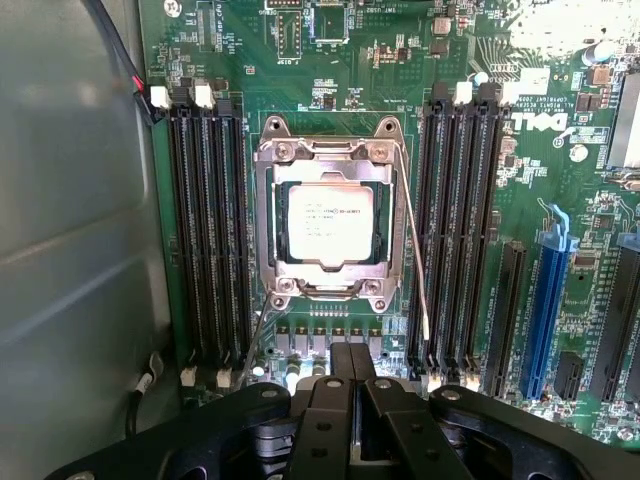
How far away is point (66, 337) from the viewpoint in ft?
0.475

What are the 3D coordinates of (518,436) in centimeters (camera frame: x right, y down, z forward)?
(4.3, 4.2, 8.5)

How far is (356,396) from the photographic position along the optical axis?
114 mm

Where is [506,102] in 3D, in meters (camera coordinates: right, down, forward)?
(0.082, -0.063, 0.172)

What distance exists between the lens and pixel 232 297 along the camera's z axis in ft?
0.729

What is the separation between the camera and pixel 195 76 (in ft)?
0.627

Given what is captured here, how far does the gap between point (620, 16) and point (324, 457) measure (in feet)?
0.723

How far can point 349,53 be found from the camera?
18.5cm

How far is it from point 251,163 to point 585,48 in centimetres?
16.6

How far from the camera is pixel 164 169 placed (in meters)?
0.203

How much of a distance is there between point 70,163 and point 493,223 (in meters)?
0.193

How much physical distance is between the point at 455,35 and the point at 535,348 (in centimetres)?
16.7

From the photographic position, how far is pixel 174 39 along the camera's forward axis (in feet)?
0.612

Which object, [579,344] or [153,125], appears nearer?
[153,125]

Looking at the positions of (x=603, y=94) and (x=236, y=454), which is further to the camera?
(x=603, y=94)

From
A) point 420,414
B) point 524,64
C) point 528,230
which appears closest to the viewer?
point 420,414

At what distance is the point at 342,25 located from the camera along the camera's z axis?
182mm
